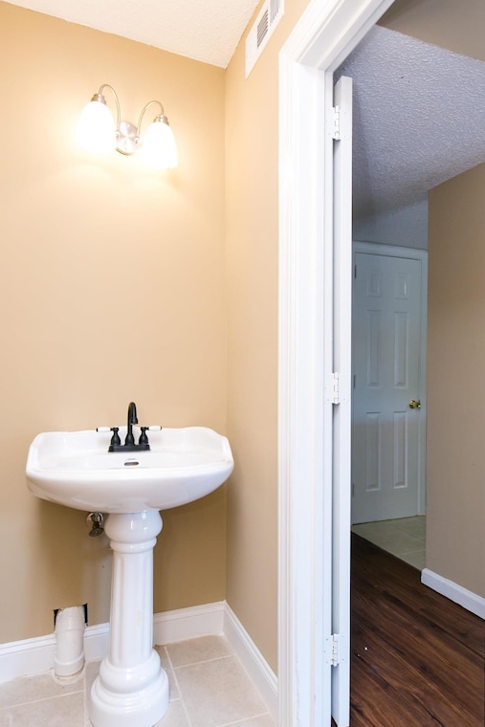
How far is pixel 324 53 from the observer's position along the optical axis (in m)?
1.25

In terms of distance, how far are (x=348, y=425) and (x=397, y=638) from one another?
1.18m

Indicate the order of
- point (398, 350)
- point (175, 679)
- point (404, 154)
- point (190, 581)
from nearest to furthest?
point (175, 679), point (190, 581), point (404, 154), point (398, 350)

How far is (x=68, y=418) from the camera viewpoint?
1655mm

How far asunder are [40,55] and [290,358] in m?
1.47

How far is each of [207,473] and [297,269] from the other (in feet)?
2.17

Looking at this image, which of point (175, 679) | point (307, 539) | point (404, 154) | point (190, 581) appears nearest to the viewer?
point (307, 539)

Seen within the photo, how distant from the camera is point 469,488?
2.20m

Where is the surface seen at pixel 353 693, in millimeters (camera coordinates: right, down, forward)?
(395, 1179, 1509)

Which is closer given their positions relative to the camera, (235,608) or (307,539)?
(307,539)

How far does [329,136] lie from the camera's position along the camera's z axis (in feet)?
4.38

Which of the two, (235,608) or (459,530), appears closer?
(235,608)

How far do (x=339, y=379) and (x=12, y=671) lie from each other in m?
1.59

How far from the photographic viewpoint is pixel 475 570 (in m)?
2.11

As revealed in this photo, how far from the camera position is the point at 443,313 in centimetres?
241

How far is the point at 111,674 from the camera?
138 cm

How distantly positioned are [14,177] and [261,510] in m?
1.50

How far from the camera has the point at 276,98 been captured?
143 cm

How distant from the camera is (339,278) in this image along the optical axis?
1.36 metres

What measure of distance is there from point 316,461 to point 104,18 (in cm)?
178

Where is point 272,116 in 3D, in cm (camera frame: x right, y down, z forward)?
(10, -81, 147)

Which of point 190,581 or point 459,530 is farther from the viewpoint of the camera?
point 459,530

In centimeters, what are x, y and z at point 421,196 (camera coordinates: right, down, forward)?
(107, -100, 265)
